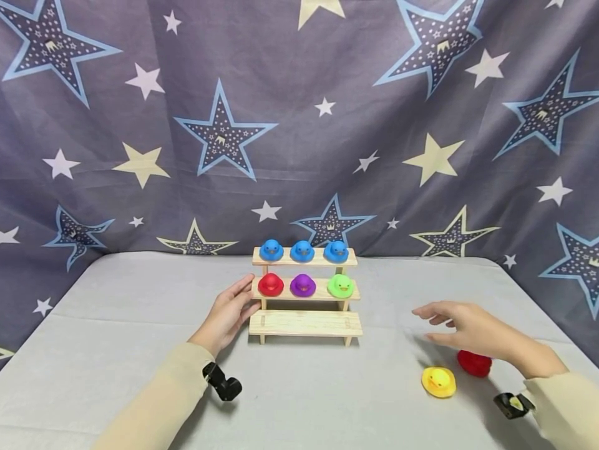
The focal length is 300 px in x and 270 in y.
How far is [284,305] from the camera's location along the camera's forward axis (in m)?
0.630

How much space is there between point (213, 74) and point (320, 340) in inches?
21.59

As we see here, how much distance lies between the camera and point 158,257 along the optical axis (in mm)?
752

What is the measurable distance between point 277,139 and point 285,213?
0.597 ft

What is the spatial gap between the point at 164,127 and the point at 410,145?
0.492 metres

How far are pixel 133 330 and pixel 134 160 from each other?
1.245ft

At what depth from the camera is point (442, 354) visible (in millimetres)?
552

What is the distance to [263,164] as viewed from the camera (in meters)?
0.583

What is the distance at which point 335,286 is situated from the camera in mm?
544

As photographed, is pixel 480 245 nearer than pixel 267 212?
No

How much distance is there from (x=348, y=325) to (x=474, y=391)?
21.0cm

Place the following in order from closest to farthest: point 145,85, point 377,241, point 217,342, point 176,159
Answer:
point 217,342, point 145,85, point 176,159, point 377,241

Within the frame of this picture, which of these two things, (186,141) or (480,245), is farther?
(480,245)

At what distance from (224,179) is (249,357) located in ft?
1.218

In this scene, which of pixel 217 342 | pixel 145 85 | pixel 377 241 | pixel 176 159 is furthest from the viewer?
pixel 377 241

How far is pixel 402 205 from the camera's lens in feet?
2.285

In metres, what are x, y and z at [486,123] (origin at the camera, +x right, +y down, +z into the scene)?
(0.326, -0.199, 0.563)

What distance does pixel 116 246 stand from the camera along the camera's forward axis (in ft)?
2.453

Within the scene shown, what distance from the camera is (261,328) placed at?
0.532m

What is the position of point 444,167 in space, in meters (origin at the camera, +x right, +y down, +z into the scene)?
(0.279, -0.124, 0.614)

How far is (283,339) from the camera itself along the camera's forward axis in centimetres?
55.5

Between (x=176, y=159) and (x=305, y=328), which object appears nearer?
(x=305, y=328)

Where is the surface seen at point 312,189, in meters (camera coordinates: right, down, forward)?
(0.025, -0.081, 0.620)
